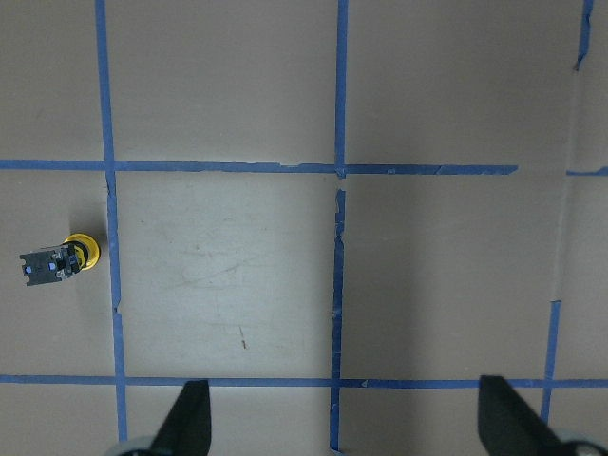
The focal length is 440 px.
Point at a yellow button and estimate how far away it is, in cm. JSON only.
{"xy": [59, 264], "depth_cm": 39.9}
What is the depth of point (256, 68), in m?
0.443
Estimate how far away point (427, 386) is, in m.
0.497
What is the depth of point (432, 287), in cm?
47.9
